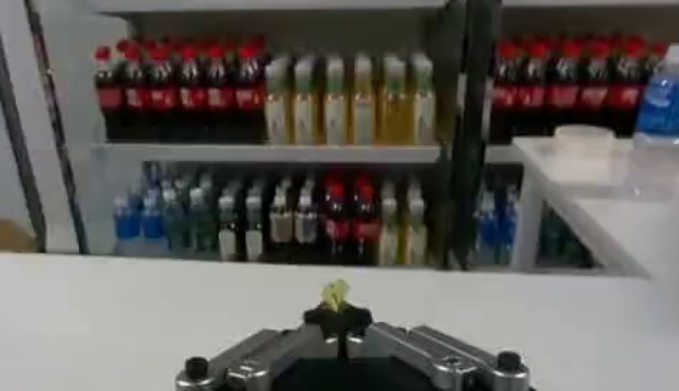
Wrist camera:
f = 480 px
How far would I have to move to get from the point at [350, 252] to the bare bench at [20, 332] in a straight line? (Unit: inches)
37.3 inches

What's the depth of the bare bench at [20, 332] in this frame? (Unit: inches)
15.3 inches

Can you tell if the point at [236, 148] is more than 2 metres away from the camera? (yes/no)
No

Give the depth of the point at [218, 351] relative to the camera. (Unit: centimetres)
37.1 centimetres

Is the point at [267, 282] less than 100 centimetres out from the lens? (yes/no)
Yes

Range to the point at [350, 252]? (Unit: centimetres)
128.6 centimetres

